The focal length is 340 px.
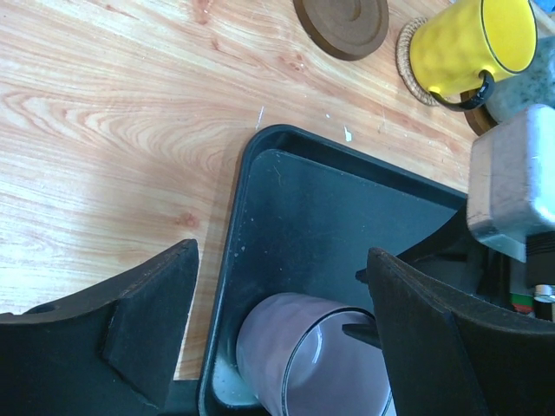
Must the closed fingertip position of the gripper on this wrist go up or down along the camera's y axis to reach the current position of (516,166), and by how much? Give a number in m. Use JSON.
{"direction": "up", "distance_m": 0.031}

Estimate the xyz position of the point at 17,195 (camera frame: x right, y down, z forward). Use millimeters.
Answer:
(-161, -10, 203)

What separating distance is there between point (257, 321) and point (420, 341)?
17.0 cm

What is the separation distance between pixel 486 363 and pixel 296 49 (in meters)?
0.299

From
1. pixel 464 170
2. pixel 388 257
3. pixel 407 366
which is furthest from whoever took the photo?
pixel 464 170

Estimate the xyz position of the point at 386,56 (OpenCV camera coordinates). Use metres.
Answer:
(0.110, -0.164, 0.358)

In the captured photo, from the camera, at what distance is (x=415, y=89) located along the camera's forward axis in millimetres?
369

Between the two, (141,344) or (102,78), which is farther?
(102,78)

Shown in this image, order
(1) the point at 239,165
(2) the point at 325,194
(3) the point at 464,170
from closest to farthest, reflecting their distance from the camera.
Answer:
1. (1) the point at 239,165
2. (2) the point at 325,194
3. (3) the point at 464,170

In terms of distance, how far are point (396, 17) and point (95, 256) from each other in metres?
0.376

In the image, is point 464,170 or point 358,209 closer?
point 358,209

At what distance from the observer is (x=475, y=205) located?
0.104m

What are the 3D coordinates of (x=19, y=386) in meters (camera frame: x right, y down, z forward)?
(-0.043, 0.029, 0.055)

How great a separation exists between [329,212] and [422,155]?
0.478 feet

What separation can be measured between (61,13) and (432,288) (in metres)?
0.269

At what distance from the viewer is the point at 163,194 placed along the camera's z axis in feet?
0.803

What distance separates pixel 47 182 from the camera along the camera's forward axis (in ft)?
0.691

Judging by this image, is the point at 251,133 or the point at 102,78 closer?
the point at 102,78

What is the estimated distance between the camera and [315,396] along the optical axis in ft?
0.854

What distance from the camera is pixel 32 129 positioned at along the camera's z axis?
20.8cm

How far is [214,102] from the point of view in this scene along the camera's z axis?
0.266 m

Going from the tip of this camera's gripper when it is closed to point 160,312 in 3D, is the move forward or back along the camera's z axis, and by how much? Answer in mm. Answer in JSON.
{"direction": "back", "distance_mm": 42}

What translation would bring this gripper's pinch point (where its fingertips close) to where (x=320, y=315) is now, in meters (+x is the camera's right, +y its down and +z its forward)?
(0.024, 0.046, 0.057)

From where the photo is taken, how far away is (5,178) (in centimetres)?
20.1

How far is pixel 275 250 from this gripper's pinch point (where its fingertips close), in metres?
0.137

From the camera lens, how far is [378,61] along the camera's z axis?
13.85 inches

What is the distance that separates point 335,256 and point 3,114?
264 mm
